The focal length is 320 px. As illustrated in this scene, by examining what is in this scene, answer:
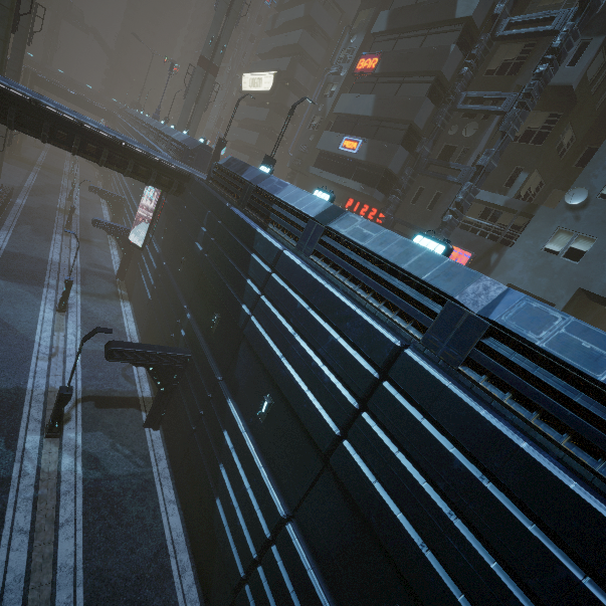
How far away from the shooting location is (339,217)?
11.0 metres

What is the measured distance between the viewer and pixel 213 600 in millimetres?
10836

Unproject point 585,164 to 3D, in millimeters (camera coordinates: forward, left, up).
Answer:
(19977, -17086, 8389)

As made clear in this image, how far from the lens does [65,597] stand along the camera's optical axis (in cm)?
964

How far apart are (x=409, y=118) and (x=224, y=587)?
1005 inches

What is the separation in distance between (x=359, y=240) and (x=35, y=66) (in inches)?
4190

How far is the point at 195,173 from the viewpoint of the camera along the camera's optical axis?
838 inches

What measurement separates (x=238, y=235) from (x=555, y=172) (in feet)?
66.8

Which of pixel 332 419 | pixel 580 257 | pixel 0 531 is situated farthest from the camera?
pixel 580 257

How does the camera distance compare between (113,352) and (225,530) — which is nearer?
(225,530)

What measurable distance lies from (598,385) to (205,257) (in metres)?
15.4

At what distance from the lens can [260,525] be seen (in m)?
9.54

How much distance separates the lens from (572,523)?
4702mm

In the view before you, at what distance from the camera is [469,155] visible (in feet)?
67.6

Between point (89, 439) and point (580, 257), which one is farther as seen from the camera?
point (580, 257)

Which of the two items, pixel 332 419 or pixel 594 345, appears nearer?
pixel 594 345

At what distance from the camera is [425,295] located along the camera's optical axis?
7.86 m

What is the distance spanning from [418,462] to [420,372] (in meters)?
1.81

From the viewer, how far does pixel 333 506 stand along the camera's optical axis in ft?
26.4

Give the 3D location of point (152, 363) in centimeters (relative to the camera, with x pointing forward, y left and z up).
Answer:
(1459, 693, -277)

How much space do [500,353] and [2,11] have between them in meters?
32.6

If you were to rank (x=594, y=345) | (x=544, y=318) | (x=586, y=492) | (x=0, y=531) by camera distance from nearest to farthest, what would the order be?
(x=586, y=492)
(x=594, y=345)
(x=544, y=318)
(x=0, y=531)

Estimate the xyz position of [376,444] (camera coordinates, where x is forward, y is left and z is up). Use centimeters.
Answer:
(727, -166, -322)
